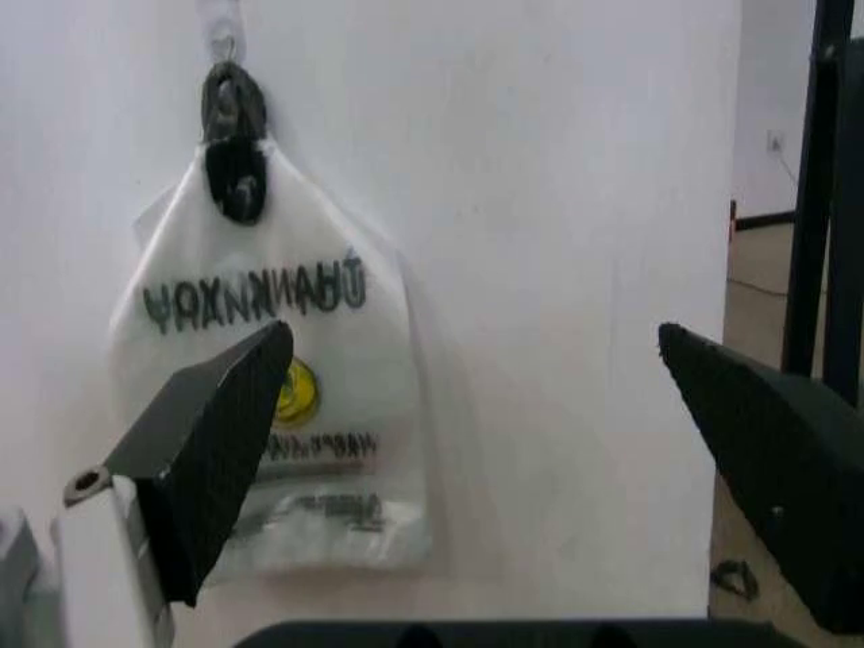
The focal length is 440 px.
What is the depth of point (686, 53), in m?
0.43
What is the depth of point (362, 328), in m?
0.47
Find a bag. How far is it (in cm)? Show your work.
Position in the image: (338, 496)
Edges: (110, 330), (406, 307)
Size in pixels = sqrt((406 - 110)^2 + (330 - 307)^2) = 297 px
Physical size ≈ 31.7 cm
Distance from the camera = focal length * physical size / size in pixels = 440 * 31.7 / 297 = 47.0 cm
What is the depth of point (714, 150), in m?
0.45
